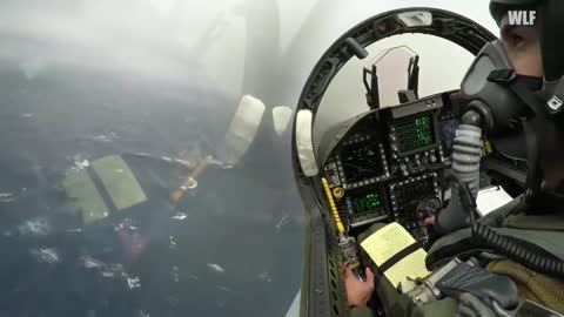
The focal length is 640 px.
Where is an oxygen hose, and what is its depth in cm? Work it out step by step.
Pixel: (463, 173)
Edges: (450, 231), (474, 126)
Size in pixels = sqrt((474 - 450)^2 + (231 - 126)^2) = 108 px
Actual size: about 23.1 cm
Depth = focal length * actual size / size in pixels = 640 * 23.1 / 108 = 136.9 cm
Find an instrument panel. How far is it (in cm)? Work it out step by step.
Pixel: (393, 164)
Edges: (344, 223), (448, 99)
Size in pixels = sqrt((448 - 344)^2 + (223 - 99)^2) = 162 px
Actual size: about 51.9 cm
Depth = focal length * actual size / size in pixels = 640 * 51.9 / 162 = 205.0 cm
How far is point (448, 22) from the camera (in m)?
1.975
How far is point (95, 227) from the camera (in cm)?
140.6
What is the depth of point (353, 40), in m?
1.912
